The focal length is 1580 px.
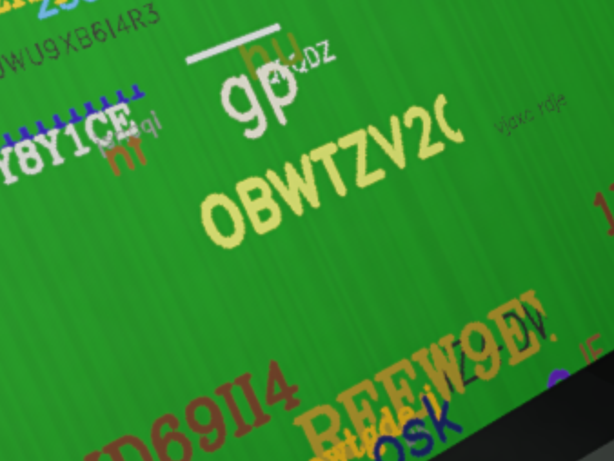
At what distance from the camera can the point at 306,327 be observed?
1.218 feet

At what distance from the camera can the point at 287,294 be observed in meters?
0.37

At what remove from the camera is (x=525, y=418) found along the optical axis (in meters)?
0.53

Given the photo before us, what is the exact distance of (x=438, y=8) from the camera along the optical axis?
41.7 cm
